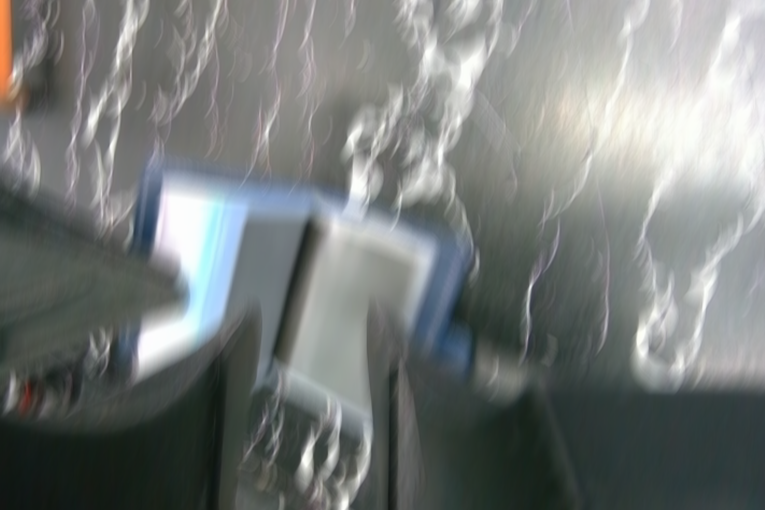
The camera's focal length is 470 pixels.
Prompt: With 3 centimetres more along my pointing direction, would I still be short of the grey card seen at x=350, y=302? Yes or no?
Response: Yes

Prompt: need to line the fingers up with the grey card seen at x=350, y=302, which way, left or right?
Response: right

